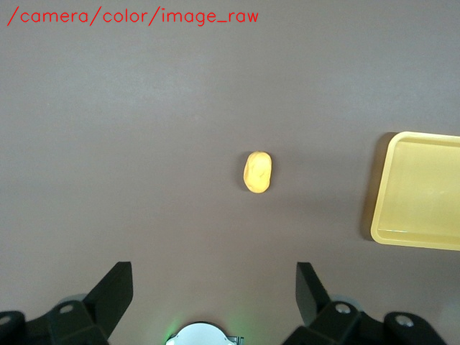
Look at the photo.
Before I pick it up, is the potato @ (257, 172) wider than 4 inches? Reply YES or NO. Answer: NO
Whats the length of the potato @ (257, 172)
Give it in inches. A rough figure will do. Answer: 3
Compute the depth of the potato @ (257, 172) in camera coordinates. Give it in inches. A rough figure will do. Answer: 22
